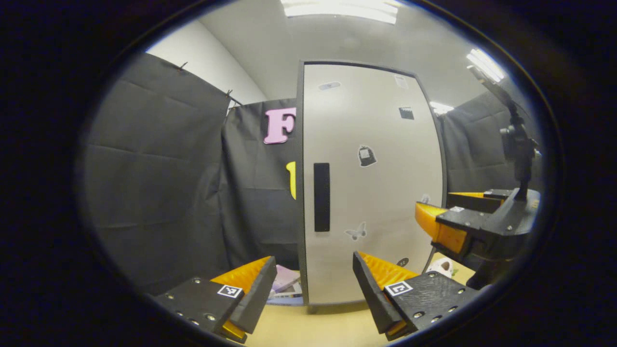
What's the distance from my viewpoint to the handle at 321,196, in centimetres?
31.5 cm or so.
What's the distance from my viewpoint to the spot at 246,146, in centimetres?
118.1 cm or so.
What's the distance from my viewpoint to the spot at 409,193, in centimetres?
31.1 cm or so.
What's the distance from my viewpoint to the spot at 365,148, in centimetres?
32.5 cm or so.
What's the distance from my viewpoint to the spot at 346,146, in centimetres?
32.7 cm or so.
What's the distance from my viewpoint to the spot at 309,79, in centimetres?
35.0 cm or so.
